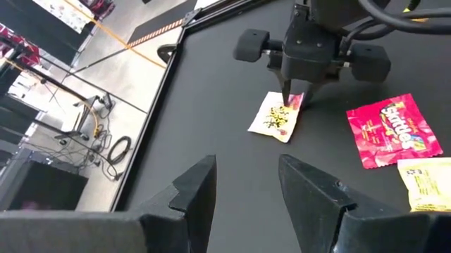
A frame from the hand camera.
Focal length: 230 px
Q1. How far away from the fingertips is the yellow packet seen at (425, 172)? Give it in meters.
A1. About 0.223 m from the yellow packet seen at (425, 172).

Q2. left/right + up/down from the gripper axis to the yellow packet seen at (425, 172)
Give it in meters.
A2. The sideways and vertical offset from the gripper's axis to the yellow packet seen at (425, 172) is 0.188 m right and 0.063 m down.

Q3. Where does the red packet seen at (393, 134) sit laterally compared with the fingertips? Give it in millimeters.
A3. Approximately 182 mm right.

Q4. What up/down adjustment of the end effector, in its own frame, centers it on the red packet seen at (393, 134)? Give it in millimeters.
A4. The TCP, moving up or down in the gripper frame to center on the red packet seen at (393, 134), needs to go 40 mm down.

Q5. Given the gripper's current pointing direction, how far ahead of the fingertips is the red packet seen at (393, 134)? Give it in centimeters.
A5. Something like 14.8 cm.

